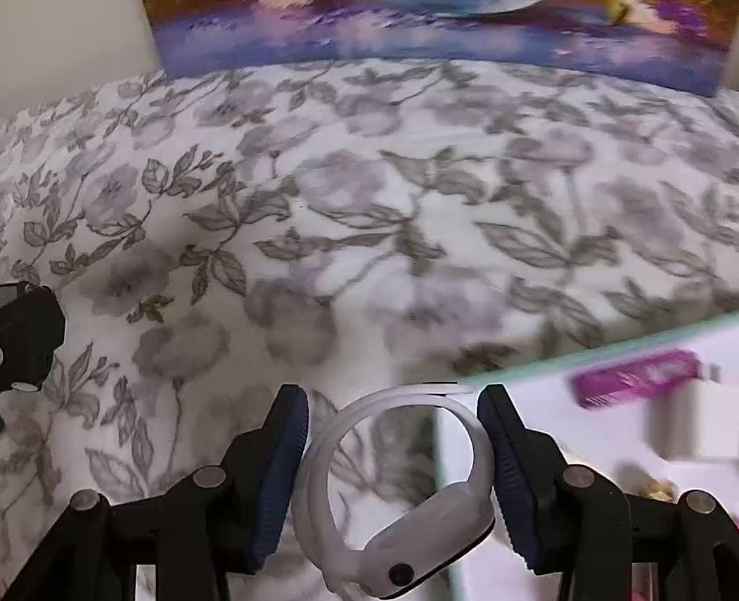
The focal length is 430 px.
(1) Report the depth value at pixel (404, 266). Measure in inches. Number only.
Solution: 9.9
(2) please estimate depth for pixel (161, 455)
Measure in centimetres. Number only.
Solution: 22.0
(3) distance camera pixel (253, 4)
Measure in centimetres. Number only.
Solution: 32.0
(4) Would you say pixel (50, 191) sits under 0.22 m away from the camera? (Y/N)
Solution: N.
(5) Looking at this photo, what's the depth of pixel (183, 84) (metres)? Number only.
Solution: 0.382
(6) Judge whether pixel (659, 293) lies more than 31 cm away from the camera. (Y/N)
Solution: N.
